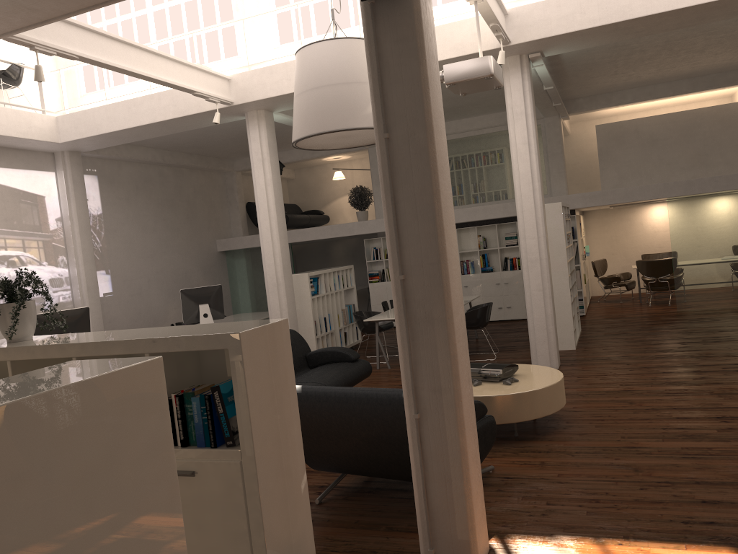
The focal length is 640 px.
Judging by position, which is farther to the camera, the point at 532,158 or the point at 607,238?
the point at 607,238

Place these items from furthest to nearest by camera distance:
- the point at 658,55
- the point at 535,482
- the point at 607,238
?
the point at 607,238 → the point at 658,55 → the point at 535,482

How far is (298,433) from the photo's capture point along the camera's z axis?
392 centimetres

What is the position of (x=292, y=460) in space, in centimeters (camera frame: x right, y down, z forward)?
(-46, 110, 383)

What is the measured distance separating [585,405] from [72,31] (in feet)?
25.9

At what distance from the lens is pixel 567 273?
38.2 ft

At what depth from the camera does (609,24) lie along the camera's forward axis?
29.0ft

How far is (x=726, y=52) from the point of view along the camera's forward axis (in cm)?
1270

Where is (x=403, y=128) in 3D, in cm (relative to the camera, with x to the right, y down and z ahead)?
(23, -98, 423)

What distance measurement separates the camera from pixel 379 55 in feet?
13.9

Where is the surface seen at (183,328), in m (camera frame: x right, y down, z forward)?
(-1.16, 0.32, 3.99)

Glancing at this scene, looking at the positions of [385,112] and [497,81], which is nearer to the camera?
[385,112]

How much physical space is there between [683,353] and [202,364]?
8.82 metres

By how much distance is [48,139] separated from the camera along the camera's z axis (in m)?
12.3

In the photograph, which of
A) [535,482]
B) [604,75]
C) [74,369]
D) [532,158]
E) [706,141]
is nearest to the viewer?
[74,369]

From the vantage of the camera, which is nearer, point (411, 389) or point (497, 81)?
point (411, 389)

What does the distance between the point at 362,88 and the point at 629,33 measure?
4.67m

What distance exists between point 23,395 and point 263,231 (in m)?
9.75

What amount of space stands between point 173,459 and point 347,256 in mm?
19785

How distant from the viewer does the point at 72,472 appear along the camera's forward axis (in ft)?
7.65

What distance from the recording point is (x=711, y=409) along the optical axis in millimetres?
7343

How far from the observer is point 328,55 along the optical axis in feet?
24.4

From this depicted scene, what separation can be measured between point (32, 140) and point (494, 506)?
36.1 ft
